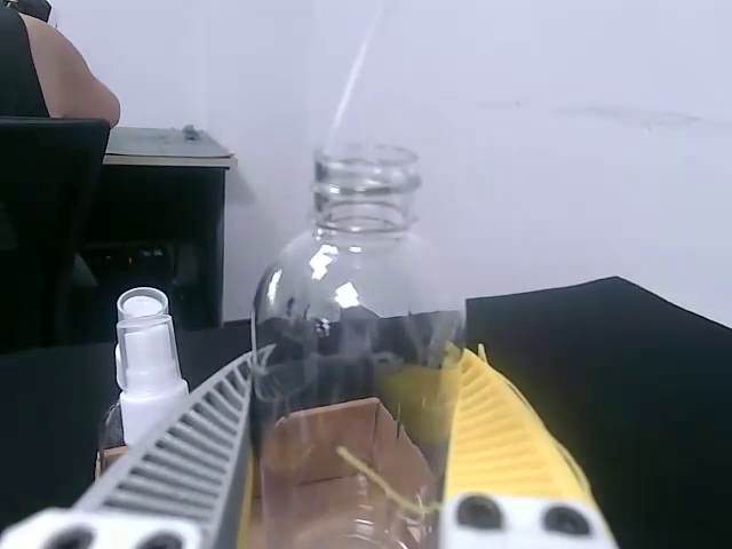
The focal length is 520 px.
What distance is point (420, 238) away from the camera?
1249 mm

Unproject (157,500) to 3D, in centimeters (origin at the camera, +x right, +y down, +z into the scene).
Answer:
(-3.1, 3.7, 8.2)

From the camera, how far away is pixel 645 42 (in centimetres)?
77.0

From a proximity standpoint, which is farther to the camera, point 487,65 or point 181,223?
point 181,223

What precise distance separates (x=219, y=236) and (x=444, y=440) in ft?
5.84

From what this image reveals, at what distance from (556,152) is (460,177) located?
24.5 centimetres

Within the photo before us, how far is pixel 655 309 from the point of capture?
2.330 feet

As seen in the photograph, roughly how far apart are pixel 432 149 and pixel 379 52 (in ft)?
1.16

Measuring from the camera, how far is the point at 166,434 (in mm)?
95

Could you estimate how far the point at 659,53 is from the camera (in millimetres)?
752

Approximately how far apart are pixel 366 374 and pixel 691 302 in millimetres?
768

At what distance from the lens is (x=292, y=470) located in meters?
0.10

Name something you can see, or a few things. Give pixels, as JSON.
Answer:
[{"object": "upright clear bottle", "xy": [359, 332]}]

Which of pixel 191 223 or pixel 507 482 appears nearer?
pixel 507 482

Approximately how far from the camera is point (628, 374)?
1.754 feet

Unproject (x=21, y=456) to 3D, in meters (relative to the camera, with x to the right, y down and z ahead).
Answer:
(-0.210, 0.120, 0.329)

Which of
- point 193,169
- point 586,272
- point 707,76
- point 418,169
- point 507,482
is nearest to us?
point 507,482

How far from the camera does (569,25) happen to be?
0.88 m
